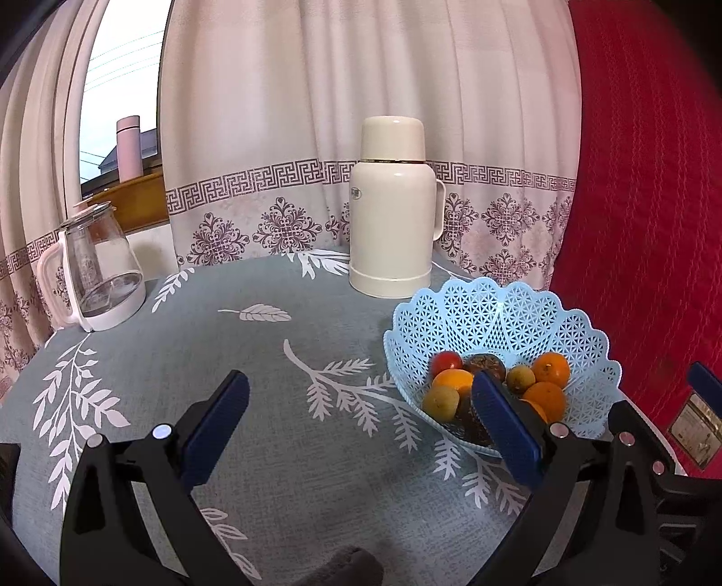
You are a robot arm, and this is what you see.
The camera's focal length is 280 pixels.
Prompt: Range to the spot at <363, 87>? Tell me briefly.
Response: From the viewpoint of this photo, the spot at <363, 87> is 18.4 inches away.

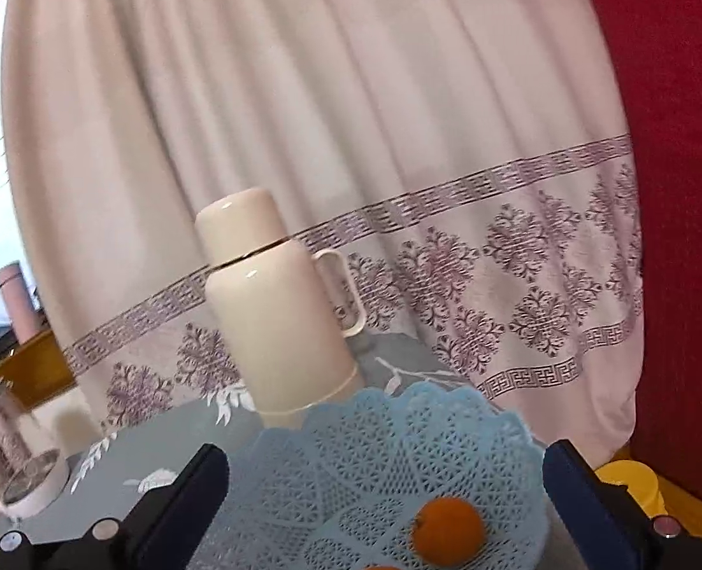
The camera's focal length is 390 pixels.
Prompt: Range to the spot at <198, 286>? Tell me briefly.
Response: From the viewpoint of this photo, the spot at <198, 286> is 23.1 inches away.

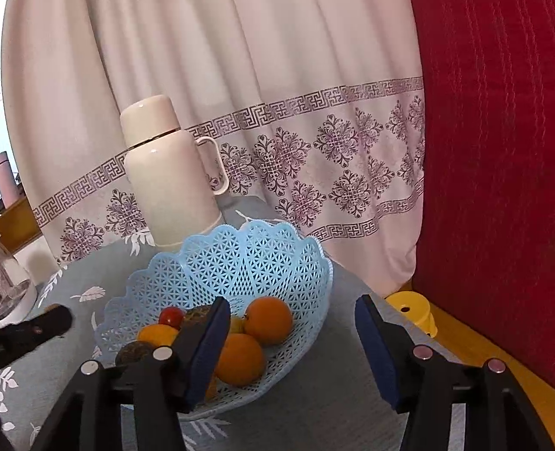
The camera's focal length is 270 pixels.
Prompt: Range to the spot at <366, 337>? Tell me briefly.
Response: From the viewpoint of this photo, the spot at <366, 337> is 3.8 inches away.

